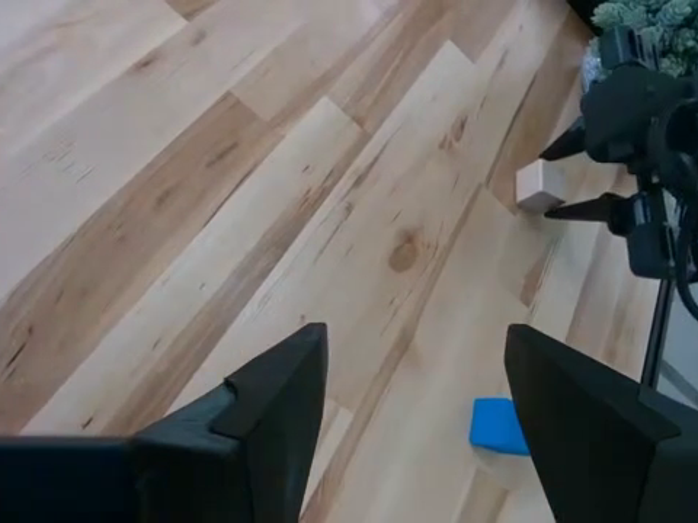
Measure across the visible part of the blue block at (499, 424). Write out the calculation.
True size ≈ 3.3 cm
Edge pixels: (499, 398), (499, 452)
Apparent size = 452 − 398 = 54 px
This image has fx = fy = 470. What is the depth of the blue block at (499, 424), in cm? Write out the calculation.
Depth = focal length × true size / apparent size = 470 × 3.3 / 54 = 28.7 cm
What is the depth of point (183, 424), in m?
0.06
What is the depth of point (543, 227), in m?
0.40
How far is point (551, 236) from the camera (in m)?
0.40
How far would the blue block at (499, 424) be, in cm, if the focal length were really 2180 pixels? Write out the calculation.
Depth = focal length × true size / apparent size = 2180 × 3.3 / 54 = 133.2 cm
